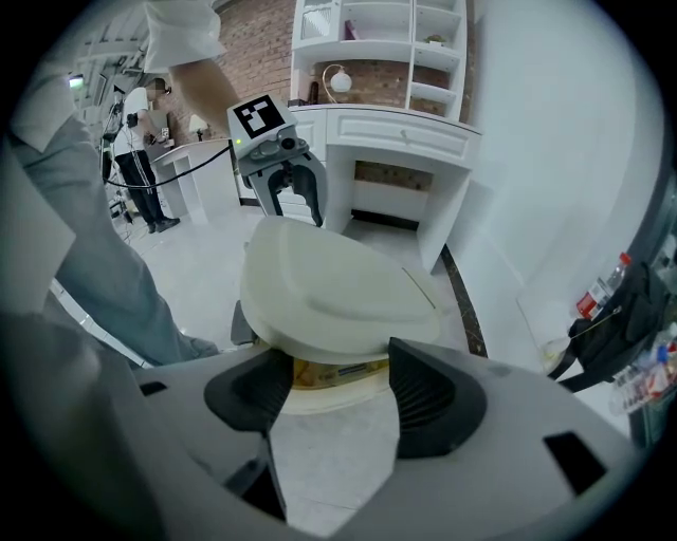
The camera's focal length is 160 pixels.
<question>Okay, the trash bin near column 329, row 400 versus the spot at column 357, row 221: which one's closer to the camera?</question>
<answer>The trash bin near column 329, row 400 is closest.</answer>
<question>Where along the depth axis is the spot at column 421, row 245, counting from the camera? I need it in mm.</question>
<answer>Depth: 1053 mm.</answer>
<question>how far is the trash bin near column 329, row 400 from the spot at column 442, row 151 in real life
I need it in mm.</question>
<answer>About 771 mm apart.</answer>
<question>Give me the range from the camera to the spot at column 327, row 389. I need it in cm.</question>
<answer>Around 13.9 cm.</answer>
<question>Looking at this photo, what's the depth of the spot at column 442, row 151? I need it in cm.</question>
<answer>Somewhere near 47.6 cm.</answer>
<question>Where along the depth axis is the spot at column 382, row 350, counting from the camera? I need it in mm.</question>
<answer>112 mm from the camera.</answer>
